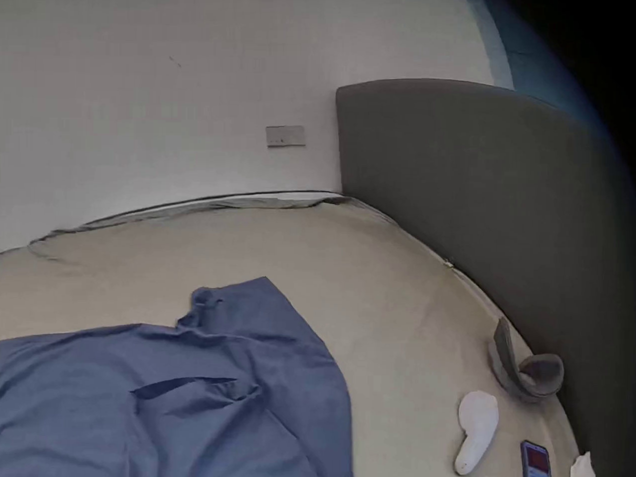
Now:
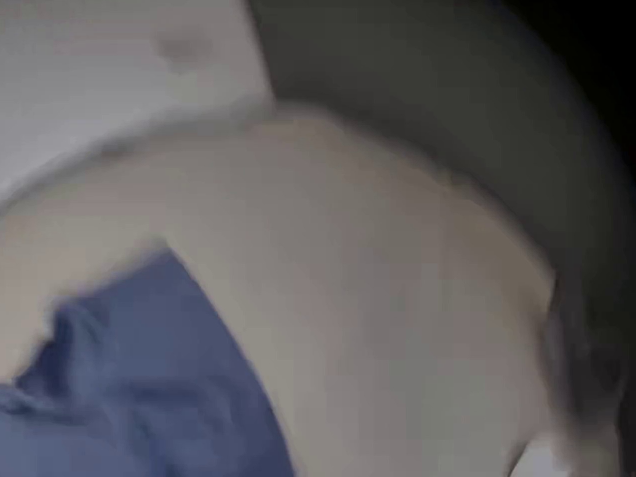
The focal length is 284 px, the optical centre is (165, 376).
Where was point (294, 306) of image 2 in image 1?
[338, 314]
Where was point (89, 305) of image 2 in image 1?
[222, 298]
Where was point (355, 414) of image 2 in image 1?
[367, 361]
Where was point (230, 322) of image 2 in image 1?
[306, 317]
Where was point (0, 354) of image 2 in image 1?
[152, 315]
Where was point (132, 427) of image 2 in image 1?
[256, 355]
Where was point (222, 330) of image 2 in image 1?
[302, 320]
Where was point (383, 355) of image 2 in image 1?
[382, 340]
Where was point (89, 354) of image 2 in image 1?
[226, 321]
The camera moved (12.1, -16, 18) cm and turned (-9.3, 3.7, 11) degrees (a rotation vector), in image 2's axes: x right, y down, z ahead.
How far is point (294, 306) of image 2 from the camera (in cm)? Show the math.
Match in image 1: (338, 314)
Lens distortion: too large to triangulate
Estimated depth ≈ 22.7 cm
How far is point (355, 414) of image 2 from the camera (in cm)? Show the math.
Match in image 1: (367, 361)
Lens distortion: too large to triangulate
Estimated depth ≈ 17.5 cm
